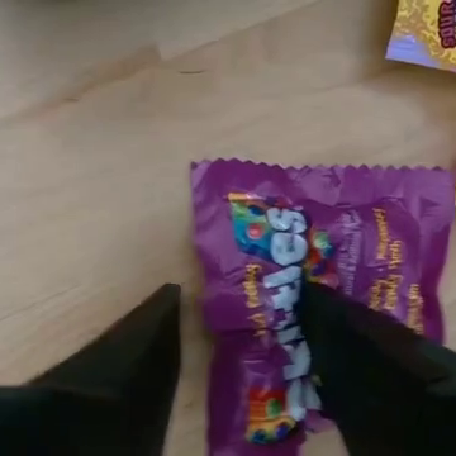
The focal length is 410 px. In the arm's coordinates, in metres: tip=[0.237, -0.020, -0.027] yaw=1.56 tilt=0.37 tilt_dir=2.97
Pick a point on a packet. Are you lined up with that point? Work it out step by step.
Packet: at (354, 253)
Where the gripper would land: (242, 303)
Gap right in the image ≈ 0.021 m
Gap up in the image ≈ 0.014 m
Image right, in the arm's axes = (cos(yaw), sin(yaw)) = (cos(1.56), sin(1.56)) = (0.011, 1.000)
Image up, in the arm's axes = (-sin(yaw), cos(yaw)) = (-1.000, 0.011)
Move = gap right × image right + gap up × image up = 0.021 × (0.011, 1.000) + 0.014 × (-1.000, 0.011) = (-0.014, 0.021) m
Target = tip + move = (0.237, -0.020) + (-0.014, 0.021) = (0.223, 0.001) m
Distance to move = √((-0.014)² + 0.021²) = 0.025 m
Lined up (within 0.02 m)? 0.025 ≥ 0.02, so no
